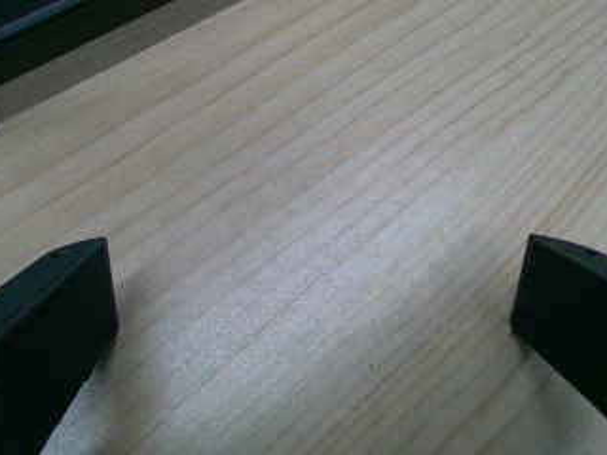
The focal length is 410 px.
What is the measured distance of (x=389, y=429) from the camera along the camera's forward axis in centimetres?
11.1

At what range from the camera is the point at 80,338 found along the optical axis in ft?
0.256

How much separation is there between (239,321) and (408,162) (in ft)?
0.273

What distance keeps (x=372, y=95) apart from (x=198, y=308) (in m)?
0.109

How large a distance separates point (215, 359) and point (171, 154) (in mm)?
78

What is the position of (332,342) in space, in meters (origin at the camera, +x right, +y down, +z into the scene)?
(0.008, 0.033, 0.121)

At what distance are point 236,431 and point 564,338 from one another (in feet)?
0.262

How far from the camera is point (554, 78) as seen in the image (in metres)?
0.180

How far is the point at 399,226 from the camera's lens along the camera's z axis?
0.460 feet

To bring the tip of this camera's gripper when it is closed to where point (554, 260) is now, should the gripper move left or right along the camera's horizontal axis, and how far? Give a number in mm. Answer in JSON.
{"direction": "right", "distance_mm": 48}

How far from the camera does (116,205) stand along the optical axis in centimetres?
14.0

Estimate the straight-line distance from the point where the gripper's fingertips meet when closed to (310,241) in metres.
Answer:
0.022

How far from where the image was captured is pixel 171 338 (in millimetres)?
119

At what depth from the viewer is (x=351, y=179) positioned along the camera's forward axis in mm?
148

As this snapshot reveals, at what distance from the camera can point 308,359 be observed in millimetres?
118

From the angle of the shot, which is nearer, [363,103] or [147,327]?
[147,327]

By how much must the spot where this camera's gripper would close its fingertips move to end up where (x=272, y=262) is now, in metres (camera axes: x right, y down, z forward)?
(-0.010, 0.004, 0.018)

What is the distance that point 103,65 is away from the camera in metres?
0.174

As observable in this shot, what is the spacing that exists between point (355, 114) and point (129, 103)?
9.2 cm

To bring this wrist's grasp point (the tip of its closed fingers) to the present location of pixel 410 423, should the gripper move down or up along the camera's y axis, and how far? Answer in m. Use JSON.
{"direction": "down", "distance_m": 0.045}

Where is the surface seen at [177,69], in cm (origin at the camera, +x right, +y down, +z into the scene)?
(-5.5, -6.9, 17.4)

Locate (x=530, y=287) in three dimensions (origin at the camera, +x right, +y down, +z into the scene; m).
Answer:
(0.048, 0.013, 0.091)

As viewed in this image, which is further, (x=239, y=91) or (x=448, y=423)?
(x=239, y=91)

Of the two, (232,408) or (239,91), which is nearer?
(232,408)

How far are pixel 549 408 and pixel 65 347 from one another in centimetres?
12.2
